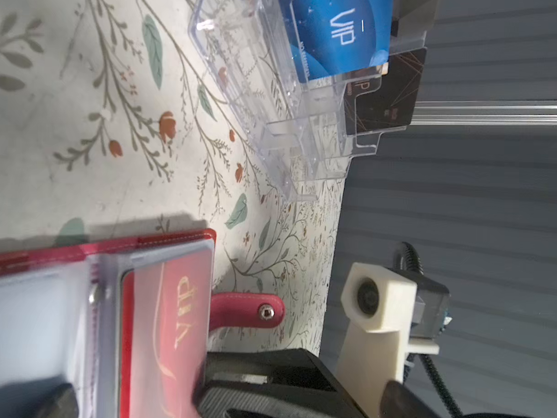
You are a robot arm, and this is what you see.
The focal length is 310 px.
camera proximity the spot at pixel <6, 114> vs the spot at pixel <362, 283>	the spot at pixel <6, 114>
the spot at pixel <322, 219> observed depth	52.9 centimetres
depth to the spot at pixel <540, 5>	52.6 centimetres
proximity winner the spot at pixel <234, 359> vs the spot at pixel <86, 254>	the spot at pixel <86, 254>
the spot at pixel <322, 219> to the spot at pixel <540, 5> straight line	41.8 centimetres
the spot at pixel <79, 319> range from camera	8.6 centimetres
